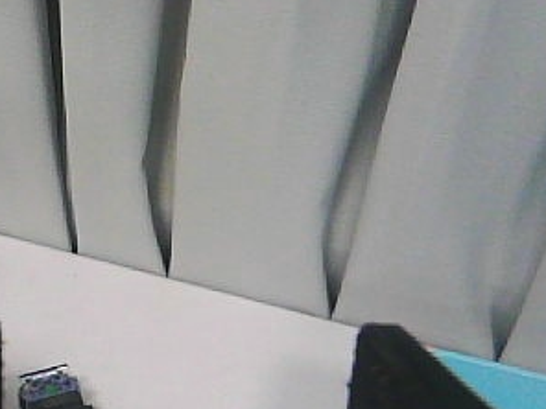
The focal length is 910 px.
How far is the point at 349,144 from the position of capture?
60.0 centimetres

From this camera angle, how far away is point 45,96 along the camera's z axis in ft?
2.041

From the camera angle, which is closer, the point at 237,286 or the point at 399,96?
the point at 399,96

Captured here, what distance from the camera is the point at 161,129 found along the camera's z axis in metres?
0.624

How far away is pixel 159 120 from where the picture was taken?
62.0cm

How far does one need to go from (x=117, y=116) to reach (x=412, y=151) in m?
0.195

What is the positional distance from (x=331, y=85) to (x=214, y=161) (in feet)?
0.332

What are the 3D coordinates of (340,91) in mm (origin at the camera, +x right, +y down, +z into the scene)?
(41, -69, 558)

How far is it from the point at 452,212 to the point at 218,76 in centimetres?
17.0

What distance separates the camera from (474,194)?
0.580m

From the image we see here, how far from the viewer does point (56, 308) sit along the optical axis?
2.172 ft

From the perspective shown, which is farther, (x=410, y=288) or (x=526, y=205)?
(x=410, y=288)

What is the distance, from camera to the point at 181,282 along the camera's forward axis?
2.299ft

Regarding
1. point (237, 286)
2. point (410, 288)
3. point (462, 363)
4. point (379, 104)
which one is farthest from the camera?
point (237, 286)

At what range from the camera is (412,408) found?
94 millimetres

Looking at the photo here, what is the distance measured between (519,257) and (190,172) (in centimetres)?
22.3

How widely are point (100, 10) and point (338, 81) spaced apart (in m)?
0.152

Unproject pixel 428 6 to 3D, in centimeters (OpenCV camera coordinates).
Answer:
(8.4, -10.8, 50.2)

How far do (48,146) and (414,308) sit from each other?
28.5cm

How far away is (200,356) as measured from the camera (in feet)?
2.103

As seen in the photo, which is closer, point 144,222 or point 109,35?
point 109,35

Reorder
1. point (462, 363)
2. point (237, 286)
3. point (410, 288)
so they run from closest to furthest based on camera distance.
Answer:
point (462, 363) < point (410, 288) < point (237, 286)

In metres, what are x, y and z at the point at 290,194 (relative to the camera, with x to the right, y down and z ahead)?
(0.012, -0.007, 0.611)
